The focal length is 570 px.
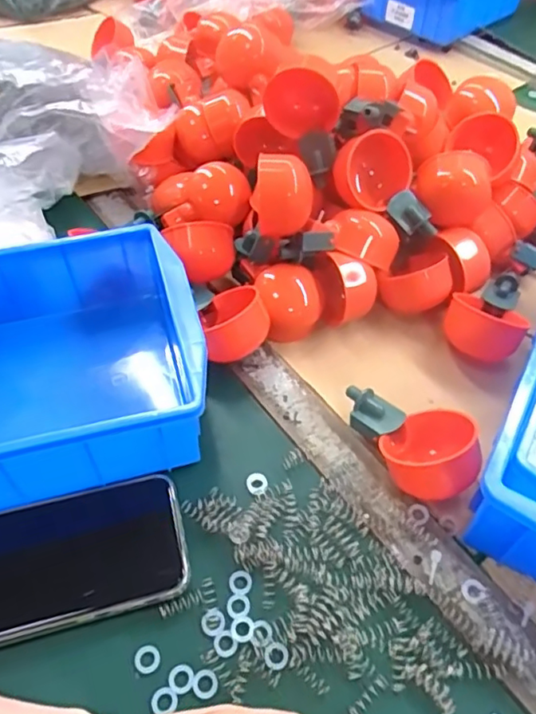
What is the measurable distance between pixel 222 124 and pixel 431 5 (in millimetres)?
482

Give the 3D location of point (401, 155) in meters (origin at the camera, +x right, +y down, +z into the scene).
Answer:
(0.113, -0.171, 0.473)

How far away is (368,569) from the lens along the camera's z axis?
0.347 metres

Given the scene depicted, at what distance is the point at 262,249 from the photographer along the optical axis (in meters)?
0.468

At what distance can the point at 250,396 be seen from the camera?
1.426ft

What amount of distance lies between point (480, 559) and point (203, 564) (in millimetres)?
175

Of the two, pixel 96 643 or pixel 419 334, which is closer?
pixel 96 643

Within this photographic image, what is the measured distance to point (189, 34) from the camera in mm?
699

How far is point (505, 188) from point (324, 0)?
20.32 inches

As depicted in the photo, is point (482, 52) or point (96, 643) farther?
point (482, 52)

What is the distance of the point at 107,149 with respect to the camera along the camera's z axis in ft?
1.624

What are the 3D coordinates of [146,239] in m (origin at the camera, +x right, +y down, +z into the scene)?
(-0.093, -0.090, 0.430)

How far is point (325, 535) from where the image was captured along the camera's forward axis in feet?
1.176

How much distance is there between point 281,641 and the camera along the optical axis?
12.74 inches

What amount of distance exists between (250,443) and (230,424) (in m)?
0.022

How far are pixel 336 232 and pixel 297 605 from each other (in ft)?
0.911

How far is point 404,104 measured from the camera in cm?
47.5

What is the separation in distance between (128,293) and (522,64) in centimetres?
69.5

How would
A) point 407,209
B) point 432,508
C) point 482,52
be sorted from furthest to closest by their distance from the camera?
point 482,52 > point 407,209 > point 432,508

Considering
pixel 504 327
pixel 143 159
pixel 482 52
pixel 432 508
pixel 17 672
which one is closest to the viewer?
pixel 17 672

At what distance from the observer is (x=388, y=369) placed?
18.30 inches

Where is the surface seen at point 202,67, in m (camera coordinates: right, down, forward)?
(-0.079, -0.353, 0.679)

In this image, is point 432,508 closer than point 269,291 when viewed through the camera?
Yes
